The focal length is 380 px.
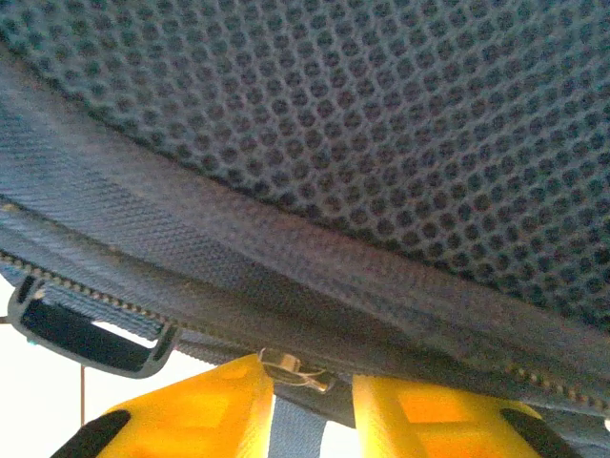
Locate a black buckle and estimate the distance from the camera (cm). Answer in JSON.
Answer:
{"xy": [91, 334], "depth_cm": 9.6}

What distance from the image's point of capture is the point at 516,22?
2.57 inches

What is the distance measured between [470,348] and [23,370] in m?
0.20

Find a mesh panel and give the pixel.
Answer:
[381, 123]

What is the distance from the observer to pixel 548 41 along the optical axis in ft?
0.21

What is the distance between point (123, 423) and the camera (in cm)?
6.0

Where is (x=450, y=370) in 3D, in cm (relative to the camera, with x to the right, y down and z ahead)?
(2.6, 2.4, 6.6)

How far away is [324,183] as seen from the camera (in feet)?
0.22

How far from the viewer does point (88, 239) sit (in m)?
0.07

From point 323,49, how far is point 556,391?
7.1 cm

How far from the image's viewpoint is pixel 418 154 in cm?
6.7

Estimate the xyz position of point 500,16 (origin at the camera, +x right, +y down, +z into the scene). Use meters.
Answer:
(0.034, -0.038, 0.065)

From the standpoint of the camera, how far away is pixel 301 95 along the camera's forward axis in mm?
67

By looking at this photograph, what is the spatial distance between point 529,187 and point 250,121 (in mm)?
50

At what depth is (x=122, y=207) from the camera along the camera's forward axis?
0.216ft

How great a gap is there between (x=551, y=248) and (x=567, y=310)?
0.01m
